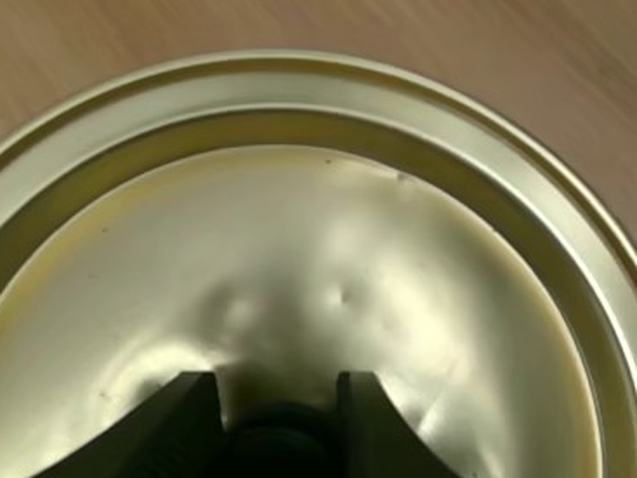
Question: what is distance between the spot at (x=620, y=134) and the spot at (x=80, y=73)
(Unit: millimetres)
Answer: 248 mm

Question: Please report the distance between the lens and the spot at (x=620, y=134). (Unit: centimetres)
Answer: It's 30 cm away.

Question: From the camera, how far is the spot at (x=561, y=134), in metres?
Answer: Roughly 0.30 m.

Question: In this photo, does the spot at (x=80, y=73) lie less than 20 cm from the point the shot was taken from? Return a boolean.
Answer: false

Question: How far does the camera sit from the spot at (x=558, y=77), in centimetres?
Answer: The camera is 31 cm from the spot at (x=558, y=77).

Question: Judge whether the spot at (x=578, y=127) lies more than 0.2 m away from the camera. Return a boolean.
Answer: true

